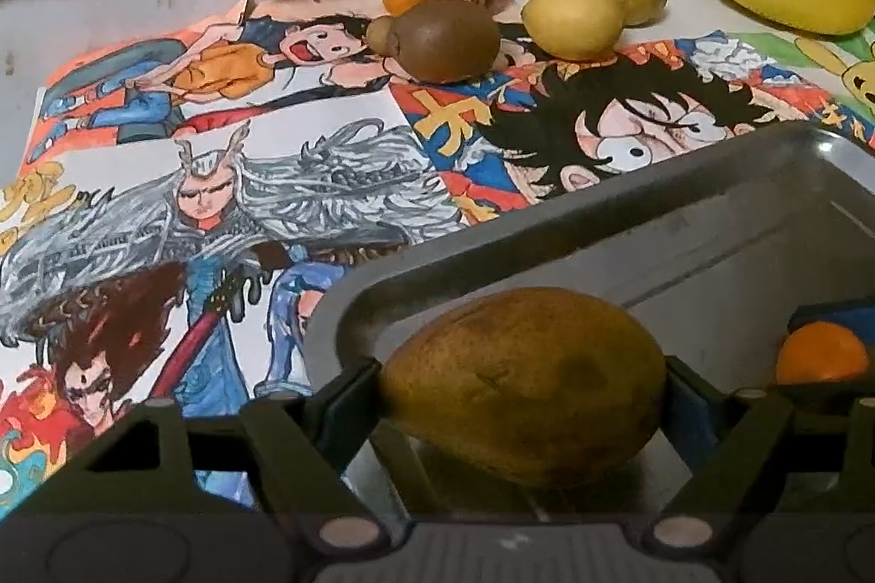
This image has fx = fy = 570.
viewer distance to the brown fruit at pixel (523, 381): 12.3 cm
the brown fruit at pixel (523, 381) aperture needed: 6.5 cm
